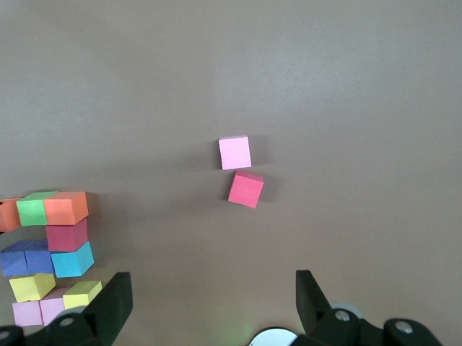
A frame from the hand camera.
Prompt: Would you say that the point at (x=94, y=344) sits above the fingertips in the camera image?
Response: No.

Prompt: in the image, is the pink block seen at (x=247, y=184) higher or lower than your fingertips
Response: Higher.

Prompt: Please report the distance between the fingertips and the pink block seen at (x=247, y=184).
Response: Approx. 16.5 inches.

